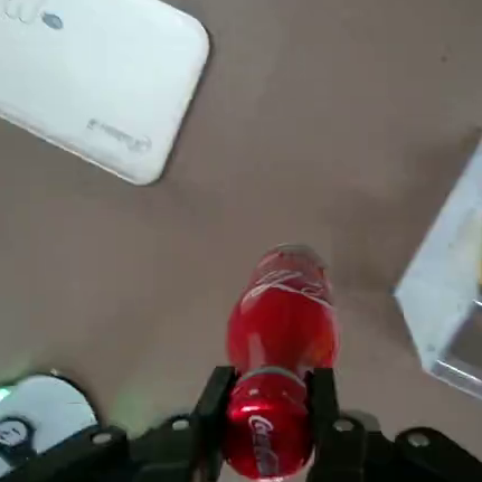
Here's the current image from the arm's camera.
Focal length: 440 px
> What's the minimum gripper opening that fits around the red cap at column 267, row 435?
1) 0.093 metres
2) 0.024 metres
3) 0.012 metres
4) 0.047 metres
2
> Estimate the distance between the camera and the red cap at column 267, row 435.
1) 0.083 metres
2) 0.124 metres
2
